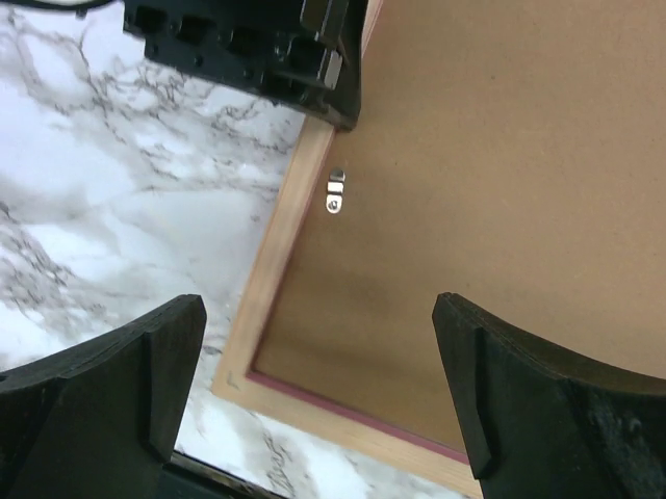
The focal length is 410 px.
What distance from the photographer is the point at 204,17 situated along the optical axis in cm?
11.5

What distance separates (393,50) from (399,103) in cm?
2.7

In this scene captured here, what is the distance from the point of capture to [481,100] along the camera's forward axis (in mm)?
205

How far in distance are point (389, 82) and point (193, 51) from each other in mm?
115

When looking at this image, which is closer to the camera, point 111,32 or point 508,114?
point 508,114

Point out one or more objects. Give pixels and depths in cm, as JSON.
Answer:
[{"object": "small silver turn clip", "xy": [334, 189], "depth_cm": 21.4}]

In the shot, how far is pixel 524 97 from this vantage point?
0.203m

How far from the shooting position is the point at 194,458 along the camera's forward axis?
24.5 cm

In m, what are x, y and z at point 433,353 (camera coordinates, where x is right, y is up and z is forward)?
(0.051, -0.054, 0.215)

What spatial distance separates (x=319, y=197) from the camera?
0.710 feet

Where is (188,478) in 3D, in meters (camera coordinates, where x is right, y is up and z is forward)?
(-0.090, -0.138, 0.247)

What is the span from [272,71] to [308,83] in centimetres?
1.1

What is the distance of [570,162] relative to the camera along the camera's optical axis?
202 mm

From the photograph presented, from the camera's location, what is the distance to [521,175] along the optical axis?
205 millimetres

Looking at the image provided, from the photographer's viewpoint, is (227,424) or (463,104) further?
(227,424)

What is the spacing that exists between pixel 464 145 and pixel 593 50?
7.7 centimetres

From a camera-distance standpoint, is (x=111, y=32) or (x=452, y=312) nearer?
(x=452, y=312)

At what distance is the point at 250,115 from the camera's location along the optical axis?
0.760 ft
